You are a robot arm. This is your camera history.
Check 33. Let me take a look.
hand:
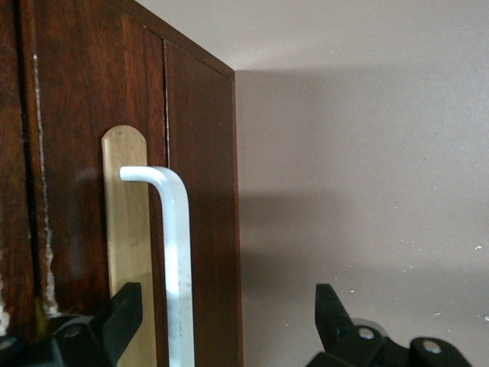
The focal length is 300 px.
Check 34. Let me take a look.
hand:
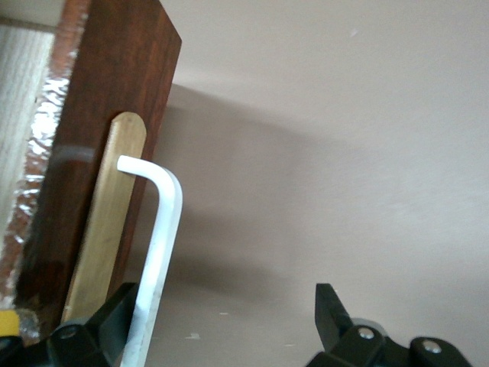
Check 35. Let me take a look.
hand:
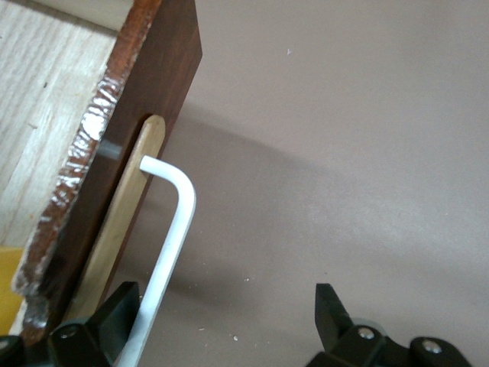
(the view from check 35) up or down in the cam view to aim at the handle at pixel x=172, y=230 up
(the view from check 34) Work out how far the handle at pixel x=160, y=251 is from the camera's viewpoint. 130 mm
